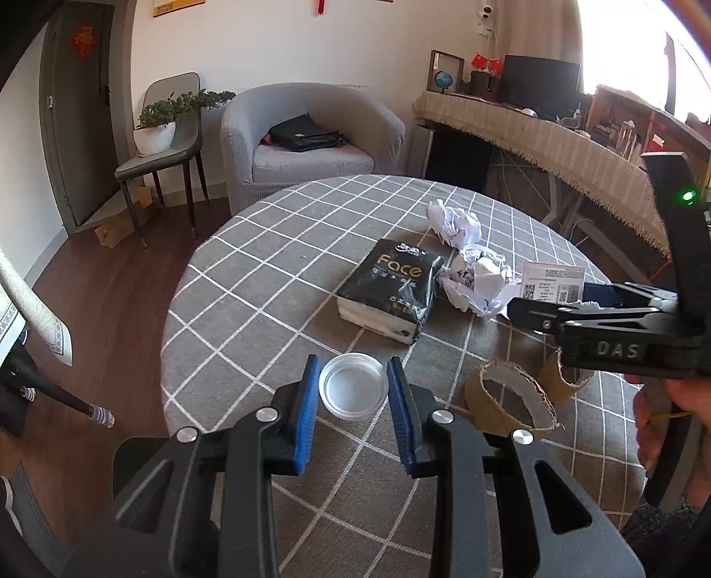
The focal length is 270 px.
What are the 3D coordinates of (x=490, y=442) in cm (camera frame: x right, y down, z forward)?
(4.1, 4.5, 6.6)

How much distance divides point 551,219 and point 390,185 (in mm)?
1073

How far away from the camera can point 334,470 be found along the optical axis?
106 mm

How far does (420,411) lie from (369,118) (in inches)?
47.28

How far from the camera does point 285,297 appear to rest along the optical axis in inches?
7.27

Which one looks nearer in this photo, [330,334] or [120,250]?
[330,334]

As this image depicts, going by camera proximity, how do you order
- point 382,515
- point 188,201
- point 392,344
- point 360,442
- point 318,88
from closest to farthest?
point 382,515 → point 360,442 → point 392,344 → point 188,201 → point 318,88

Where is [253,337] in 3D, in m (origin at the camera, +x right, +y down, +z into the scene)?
(-0.061, 0.026, 0.157)

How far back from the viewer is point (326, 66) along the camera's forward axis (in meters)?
1.116

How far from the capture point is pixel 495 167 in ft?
4.666

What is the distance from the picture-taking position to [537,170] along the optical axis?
1.120 m

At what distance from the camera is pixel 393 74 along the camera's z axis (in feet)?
3.992

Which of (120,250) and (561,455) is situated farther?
(120,250)

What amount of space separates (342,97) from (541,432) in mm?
1462

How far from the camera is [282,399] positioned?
0.280 feet

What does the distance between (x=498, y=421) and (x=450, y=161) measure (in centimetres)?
159.6

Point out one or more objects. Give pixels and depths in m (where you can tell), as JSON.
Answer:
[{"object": "white plastic lid", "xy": [353, 391], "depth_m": 0.105}, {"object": "grey armchair", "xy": [315, 163], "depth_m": 0.927}, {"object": "rolled white mat", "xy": [35, 320]}, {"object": "potted plant", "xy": [164, 124], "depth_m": 0.816}, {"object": "long sideboard", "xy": [555, 147], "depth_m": 0.644}]

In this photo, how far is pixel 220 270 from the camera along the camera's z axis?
0.651 feet
